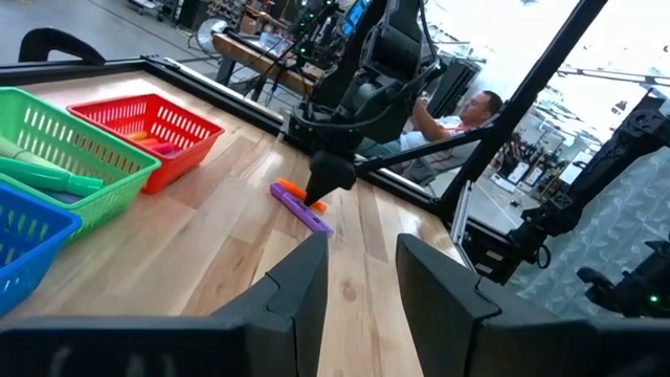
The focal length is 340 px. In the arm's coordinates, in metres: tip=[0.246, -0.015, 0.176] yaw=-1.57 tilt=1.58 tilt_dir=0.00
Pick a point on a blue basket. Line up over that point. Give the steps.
Blue basket: pixel (38, 225)
Spot straight below the gripper: below the picture
Error right in the picture ≈ -0.165 m
Error up in the picture ≈ 0.103 m
Picture right, in the arm's axes = (cos(yaw), sin(yaw)) = (cos(-1.57), sin(-1.57)) = (0.001, -1.000)
Picture up, in the arm's axes = (-sin(yaw), cos(yaw)) = (1.000, 0.001)
Move = error right · picture right + error up · picture up = -0.165 · (0.001, -1.000) + 0.103 · (1.000, 0.001) = (0.103, 0.165) m
Goal = tip + move = (0.246, -0.015) + (0.103, 0.165) = (0.349, 0.150) m
Length of the move = √(0.103² + 0.165²) = 0.195 m
Lined up already (within 0.02 m)? 0.195 ≥ 0.02, so no
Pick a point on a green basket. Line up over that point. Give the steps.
Green basket: pixel (57, 136)
Spot straight below the gripper: below the picture
Error right in the picture ≈ -0.242 m
Error up in the picture ≈ 0.217 m
Picture right, in the arm's axes = (cos(yaw), sin(yaw)) = (cos(-1.57), sin(-1.57)) = (0.001, -1.000)
Picture up, in the arm's axes = (-sin(yaw), cos(yaw)) = (1.000, 0.001)
Move = error right · picture right + error up · picture up = -0.242 · (0.001, -1.000) + 0.217 · (1.000, 0.001) = (0.217, 0.242) m
Goal = tip + move = (0.246, -0.015) + (0.217, 0.242) = (0.463, 0.227) m
Length of the move = √(0.217² + 0.242²) = 0.325 m
Lined up already (within 0.02 m)? 0.325 ≥ 0.02, so no
